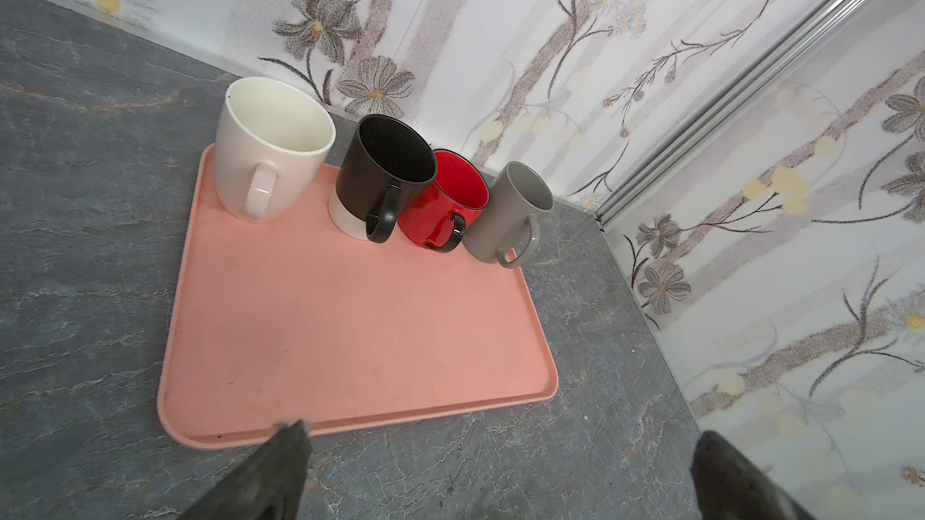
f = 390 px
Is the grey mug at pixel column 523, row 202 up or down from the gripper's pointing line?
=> Down
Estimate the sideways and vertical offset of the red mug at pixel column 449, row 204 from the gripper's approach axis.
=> Left by 4.9 cm; down by 8.3 cm
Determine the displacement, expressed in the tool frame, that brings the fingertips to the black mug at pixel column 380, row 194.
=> Left by 10.9 cm; down by 5.3 cm; forward by 28.3 cm
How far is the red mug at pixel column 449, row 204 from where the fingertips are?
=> Roughly 34.2 cm
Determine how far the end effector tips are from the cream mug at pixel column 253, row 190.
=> Roughly 26.5 cm
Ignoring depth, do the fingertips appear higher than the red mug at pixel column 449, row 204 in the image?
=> No
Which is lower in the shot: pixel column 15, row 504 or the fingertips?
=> Pixel column 15, row 504
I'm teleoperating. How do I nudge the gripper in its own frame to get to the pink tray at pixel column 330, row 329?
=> Left by 14.7 cm; down by 14.3 cm; forward by 20.9 cm
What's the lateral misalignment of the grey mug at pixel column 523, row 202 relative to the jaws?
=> Right by 3.4 cm
